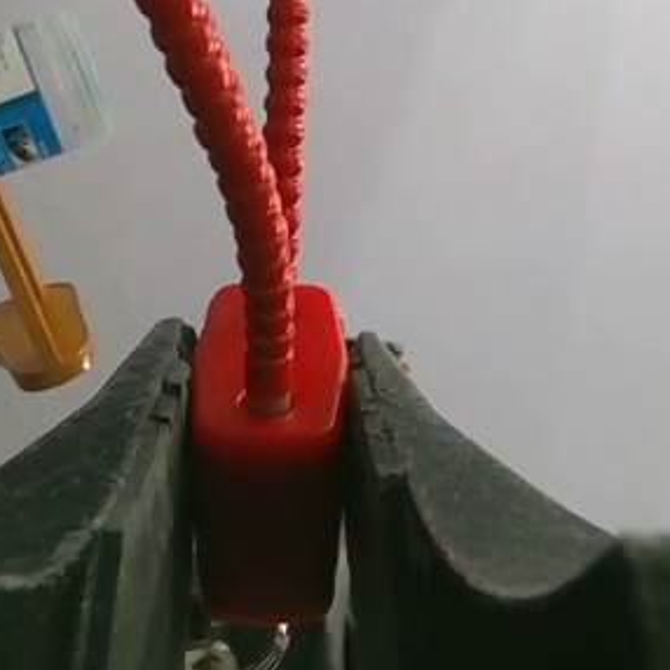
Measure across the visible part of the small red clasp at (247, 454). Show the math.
Physical size ≈ 1.6 cm
Endpoints: (195, 454), (338, 454)
Size in the image = 338 - 195 = 143 px
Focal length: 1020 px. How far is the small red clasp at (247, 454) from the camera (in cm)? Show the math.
Distance from the camera = focal length · physical size / size in the image = 1020 · 1.6 / 143 = 11.4 cm
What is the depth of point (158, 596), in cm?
9.6
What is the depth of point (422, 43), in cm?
70.7
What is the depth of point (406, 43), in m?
0.705
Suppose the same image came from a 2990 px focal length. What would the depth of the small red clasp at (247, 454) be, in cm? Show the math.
Distance from the camera = focal length · physical size / size in the image = 2990 · 1.6 / 143 = 33.5 cm
